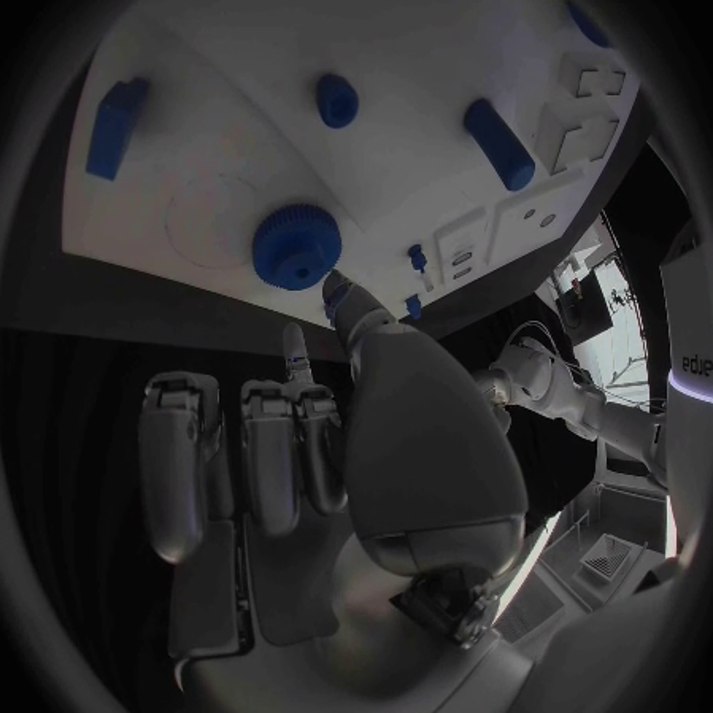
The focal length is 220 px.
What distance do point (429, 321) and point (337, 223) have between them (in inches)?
13.99

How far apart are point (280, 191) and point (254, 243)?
0.030 metres

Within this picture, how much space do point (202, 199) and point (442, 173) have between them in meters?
0.130

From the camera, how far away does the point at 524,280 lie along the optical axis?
1.280 feet

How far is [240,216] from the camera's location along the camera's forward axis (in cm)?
10.0

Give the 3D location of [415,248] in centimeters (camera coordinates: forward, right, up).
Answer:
(18.3, 5.4, 7.9)

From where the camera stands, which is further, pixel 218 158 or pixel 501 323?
pixel 501 323

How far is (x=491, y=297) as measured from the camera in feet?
1.439

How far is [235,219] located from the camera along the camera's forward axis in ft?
0.328

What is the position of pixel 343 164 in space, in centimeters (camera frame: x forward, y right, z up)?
(8.4, -0.6, 7.1)

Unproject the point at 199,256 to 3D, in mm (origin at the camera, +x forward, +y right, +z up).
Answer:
(108, -99, 51)

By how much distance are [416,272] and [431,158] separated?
14.2 cm

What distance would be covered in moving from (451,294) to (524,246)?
0.446 ft

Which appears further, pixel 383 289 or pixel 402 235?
pixel 383 289

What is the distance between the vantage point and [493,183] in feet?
0.422

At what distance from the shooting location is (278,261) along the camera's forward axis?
0.379 ft

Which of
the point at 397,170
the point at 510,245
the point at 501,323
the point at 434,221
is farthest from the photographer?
the point at 501,323

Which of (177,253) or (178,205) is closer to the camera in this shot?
(178,205)

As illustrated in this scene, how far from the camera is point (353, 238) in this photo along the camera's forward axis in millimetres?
152

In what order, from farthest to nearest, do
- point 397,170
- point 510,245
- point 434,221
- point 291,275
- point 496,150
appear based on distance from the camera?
point 510,245
point 434,221
point 291,275
point 397,170
point 496,150

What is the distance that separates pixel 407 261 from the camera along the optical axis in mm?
204

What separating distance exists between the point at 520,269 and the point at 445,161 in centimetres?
34.7

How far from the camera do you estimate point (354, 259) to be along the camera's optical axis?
176 mm
